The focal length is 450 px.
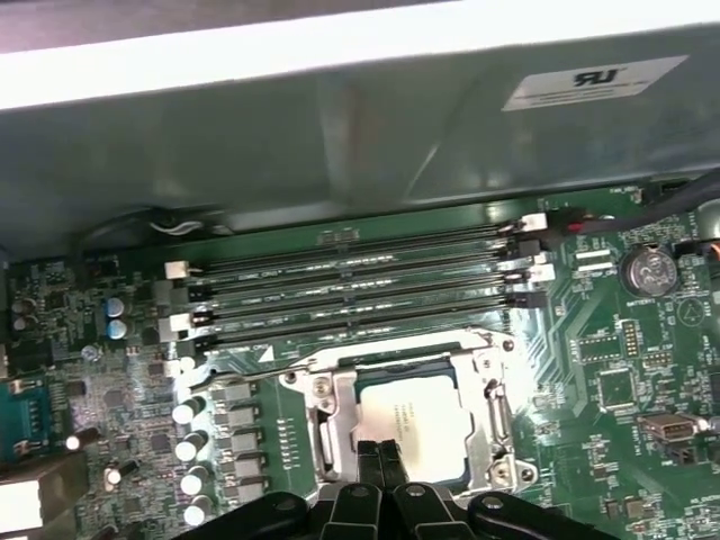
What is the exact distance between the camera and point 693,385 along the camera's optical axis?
19.5 cm

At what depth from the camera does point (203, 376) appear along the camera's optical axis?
18.8cm

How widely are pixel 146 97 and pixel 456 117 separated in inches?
2.71

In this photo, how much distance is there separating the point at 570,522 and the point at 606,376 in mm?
119

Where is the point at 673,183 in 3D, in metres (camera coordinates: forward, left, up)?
(0.189, -0.134, 0.039)

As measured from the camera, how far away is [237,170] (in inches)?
4.69

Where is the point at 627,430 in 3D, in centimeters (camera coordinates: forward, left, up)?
(19.3, -11.7, -6.8)

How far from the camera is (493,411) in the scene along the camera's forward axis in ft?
0.605

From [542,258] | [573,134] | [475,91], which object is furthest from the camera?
[542,258]

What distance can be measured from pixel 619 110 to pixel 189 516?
0.202 m

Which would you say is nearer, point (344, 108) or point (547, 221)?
point (344, 108)

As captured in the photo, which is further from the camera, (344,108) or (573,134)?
(573,134)

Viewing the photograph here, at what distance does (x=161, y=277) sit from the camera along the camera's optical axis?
189mm

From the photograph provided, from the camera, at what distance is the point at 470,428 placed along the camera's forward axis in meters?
0.184

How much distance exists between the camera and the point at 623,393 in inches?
7.61

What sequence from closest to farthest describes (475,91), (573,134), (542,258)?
(475,91) < (573,134) < (542,258)

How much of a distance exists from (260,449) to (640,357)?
0.557 feet

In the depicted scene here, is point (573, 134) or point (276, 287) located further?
point (276, 287)

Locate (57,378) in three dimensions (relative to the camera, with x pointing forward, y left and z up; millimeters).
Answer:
(186, 128, -44)

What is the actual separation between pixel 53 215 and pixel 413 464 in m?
0.157

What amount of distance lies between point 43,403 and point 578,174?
23.8cm

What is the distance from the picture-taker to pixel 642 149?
146 mm

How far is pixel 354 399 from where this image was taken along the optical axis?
7.14 inches
